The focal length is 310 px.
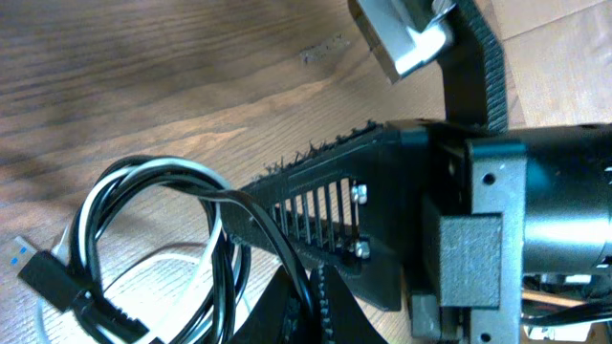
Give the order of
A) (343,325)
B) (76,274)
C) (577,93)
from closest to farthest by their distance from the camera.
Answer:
1. (343,325)
2. (76,274)
3. (577,93)

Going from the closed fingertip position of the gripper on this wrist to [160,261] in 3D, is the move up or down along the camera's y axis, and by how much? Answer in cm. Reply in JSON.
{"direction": "down", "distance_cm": 3.6}

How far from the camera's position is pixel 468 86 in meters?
0.105

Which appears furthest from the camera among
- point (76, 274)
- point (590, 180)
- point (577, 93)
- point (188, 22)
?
point (577, 93)

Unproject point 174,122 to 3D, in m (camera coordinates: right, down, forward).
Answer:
(-0.111, -0.041, 0.257)

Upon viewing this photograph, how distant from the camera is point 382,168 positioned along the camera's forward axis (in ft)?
0.337

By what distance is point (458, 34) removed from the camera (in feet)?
0.327

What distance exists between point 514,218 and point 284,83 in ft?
0.918

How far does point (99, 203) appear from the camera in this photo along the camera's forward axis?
0.527 feet

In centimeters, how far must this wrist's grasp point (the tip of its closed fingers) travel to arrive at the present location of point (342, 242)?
2.9

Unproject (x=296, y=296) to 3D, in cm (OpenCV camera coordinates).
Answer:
(-0.3, 3.1, 7.6)

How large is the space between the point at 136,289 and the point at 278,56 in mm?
247

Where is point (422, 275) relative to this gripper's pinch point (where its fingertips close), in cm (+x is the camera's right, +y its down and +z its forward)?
(3.8, 0.0, 0.6)

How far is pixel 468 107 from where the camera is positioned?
0.109 meters

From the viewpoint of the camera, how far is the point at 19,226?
0.645 feet

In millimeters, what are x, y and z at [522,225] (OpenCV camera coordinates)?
(52, 13, 75)

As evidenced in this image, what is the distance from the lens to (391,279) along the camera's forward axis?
107mm

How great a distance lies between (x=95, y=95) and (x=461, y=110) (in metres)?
0.242

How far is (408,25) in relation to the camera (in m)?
0.101

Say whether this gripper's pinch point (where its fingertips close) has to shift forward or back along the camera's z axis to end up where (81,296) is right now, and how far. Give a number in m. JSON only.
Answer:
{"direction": "forward", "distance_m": 0.058}

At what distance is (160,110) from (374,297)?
0.728 feet

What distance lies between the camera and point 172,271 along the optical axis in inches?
9.77

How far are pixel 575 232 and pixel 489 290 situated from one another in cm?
4.0

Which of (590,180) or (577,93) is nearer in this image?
(590,180)

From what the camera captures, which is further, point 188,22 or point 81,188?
point 188,22

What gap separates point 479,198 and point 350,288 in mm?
59

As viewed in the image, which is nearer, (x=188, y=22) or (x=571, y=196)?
(x=571, y=196)
